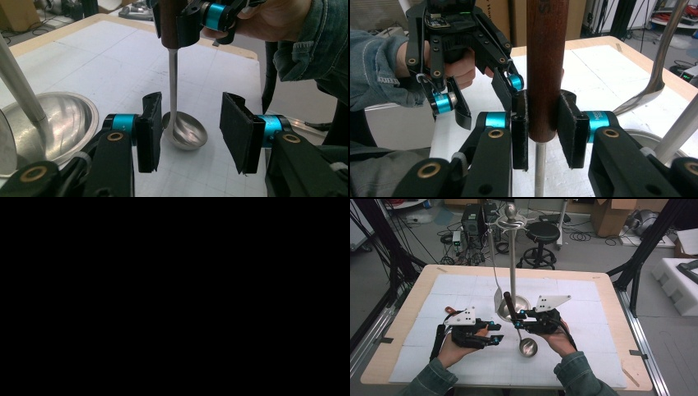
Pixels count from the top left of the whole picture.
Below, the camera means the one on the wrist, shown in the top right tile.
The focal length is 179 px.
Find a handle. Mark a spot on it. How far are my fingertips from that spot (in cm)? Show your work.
Where the fingertips would meet: pixel (538, 108), depth ≈ 11.2 cm
Handle: pixel (546, 65), depth ≈ 8.4 cm
Forward = object depth − fingertip depth = 8.4 − 11.2 = -2.8 cm
Right of the fingertips ≈ 0.2 cm
Down from the fingertips ≈ -2.2 cm
Straight-line distance = √(forward² + right² + down²) = √((-2.8)² + 0.2² + (-2.2)²) = 3.6 cm
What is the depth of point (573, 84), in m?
0.417
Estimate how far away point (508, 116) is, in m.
0.082
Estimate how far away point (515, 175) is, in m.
0.255
